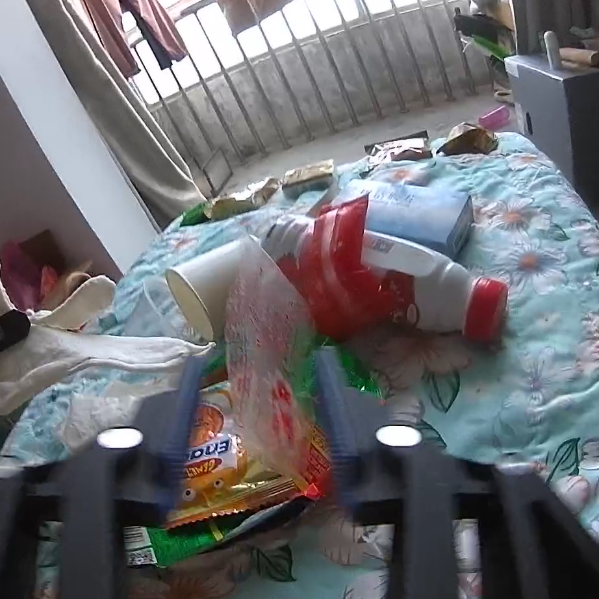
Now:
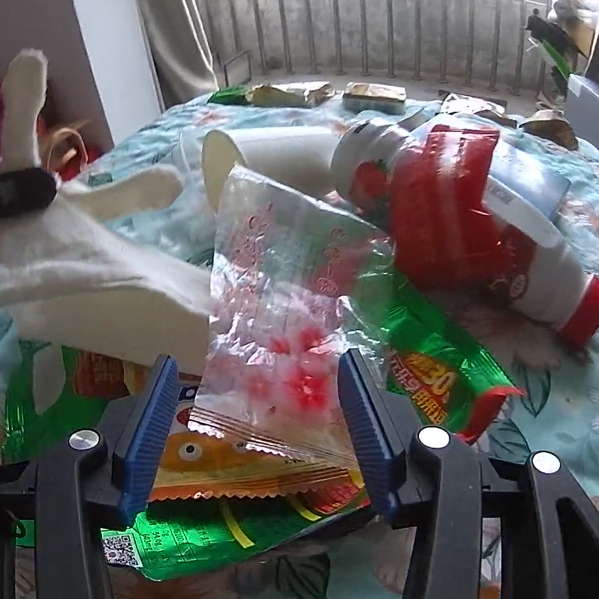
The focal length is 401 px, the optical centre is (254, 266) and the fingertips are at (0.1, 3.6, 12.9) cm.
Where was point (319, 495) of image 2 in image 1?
[275, 502]
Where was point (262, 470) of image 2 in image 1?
[235, 495]
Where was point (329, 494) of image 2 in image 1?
[281, 500]
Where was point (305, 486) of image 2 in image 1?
[265, 500]
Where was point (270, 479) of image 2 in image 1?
[241, 500]
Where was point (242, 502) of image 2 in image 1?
[223, 517]
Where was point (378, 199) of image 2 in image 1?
[295, 283]
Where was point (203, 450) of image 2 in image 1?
[195, 492]
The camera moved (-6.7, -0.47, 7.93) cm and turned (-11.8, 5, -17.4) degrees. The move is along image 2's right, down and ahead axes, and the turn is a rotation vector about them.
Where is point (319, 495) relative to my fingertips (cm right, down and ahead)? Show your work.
Same point in image 1: (275, 502)
Lens distortion: too large to triangulate
Estimated depth: about 13.1 cm
Right of the camera: about 2.4 cm
Down from the camera: about 8.6 cm
Offset = (right, down, depth) - fingertips = (2.4, 8.6, 13.1) - (0.1, 3.6, 12.9) = (2.3, 5.0, 0.2) cm
Would the fingertips close on that exact spot? no
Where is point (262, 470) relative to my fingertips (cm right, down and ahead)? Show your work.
Same point in image 1: (235, 495)
Lens distortion: too large to triangulate
Estimated depth: about 13.6 cm
Right of the camera: about 0.3 cm
Down from the camera: about 7.6 cm
Offset = (right, down, depth) - fingertips = (0.3, 7.6, 13.6) - (0.1, 3.6, 12.9) = (0.2, 4.0, 0.7) cm
Would the fingertips close on that exact spot? no
